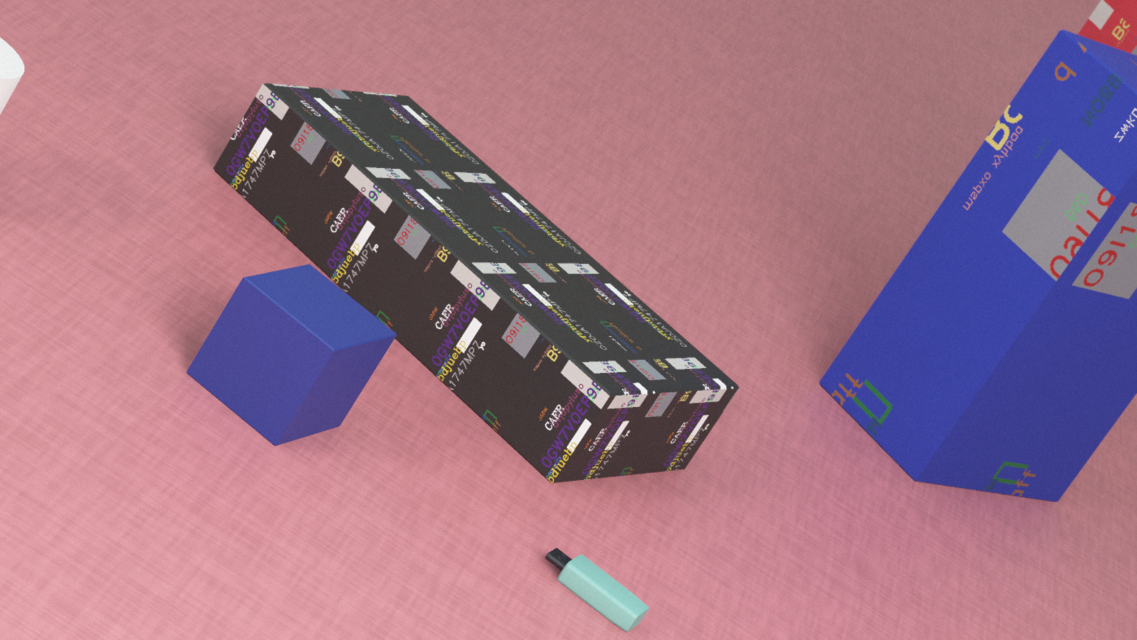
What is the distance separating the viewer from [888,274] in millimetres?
1417

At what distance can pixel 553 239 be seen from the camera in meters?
1.085

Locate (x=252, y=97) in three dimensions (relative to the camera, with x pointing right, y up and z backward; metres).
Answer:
(-0.117, 0.082, -1.155)

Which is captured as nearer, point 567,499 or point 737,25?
point 567,499

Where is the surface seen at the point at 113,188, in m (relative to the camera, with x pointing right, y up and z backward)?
(-0.147, 0.043, -1.010)

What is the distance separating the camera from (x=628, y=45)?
1.506 meters

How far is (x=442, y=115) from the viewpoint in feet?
4.130

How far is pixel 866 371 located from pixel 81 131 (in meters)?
0.341

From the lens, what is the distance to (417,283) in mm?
1027

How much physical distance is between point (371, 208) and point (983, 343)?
0.885 ft

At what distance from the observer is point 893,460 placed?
1204 mm

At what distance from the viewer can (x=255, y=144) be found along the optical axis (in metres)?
1.061

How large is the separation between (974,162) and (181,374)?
39.3 centimetres

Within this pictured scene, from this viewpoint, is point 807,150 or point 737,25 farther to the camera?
point 737,25

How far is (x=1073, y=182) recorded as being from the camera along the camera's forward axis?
1164 mm

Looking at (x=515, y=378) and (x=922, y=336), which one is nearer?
(x=515, y=378)

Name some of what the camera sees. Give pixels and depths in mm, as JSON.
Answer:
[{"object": "box", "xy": [476, 283], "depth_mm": 1015}, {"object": "plug", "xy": [598, 590], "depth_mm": 936}]

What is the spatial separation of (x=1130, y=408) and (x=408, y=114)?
47.5 cm
